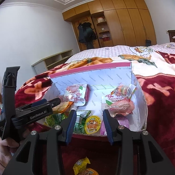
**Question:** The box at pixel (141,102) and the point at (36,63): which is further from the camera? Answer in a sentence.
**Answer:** That's the point at (36,63).

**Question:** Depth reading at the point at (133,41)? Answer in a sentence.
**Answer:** I'd say 205.6 cm.

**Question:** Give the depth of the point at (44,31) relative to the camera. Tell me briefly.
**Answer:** Looks like 158.1 cm.

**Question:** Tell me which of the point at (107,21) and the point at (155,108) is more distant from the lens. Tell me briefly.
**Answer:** Farther: the point at (107,21)

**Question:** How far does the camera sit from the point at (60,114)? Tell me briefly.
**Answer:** 19.1 cm or so.

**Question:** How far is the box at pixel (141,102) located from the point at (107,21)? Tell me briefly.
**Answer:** Around 289.2 cm, point to point.

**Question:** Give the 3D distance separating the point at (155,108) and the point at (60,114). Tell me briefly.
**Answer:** roughly 23.0 cm

